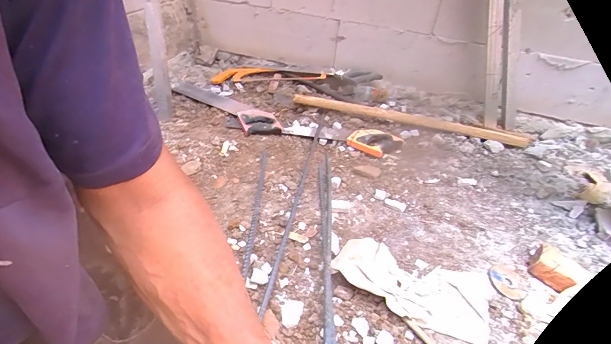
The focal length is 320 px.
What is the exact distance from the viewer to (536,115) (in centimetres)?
111.1

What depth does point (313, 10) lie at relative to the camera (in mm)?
1156

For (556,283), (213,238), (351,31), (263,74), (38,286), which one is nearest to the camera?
(38,286)

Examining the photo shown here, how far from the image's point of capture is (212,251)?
276 mm

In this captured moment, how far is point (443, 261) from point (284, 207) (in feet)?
1.208

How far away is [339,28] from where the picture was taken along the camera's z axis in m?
1.159

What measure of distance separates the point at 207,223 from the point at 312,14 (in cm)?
108.7

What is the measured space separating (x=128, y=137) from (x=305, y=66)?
111.3 cm

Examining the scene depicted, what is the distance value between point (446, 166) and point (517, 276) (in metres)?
0.358

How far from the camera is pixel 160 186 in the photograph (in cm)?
26.9

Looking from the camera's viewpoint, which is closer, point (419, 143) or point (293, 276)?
point (293, 276)

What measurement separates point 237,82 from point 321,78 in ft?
1.054

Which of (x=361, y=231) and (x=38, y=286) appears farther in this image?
(x=361, y=231)

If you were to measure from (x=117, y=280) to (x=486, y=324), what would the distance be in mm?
582

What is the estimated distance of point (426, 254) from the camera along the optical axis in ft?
2.221

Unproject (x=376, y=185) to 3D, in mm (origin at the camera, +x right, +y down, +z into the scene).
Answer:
(187, 35, 845)

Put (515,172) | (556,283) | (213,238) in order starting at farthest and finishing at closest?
(515,172), (556,283), (213,238)

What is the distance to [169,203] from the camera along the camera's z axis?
0.271 m

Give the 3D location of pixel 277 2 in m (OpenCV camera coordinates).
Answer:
(-0.105, -0.627, 1.185)

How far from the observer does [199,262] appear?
0.268 metres

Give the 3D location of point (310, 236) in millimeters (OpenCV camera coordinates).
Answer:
(11, 143, 710)

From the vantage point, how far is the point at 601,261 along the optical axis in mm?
693

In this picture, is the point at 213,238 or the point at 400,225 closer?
the point at 213,238
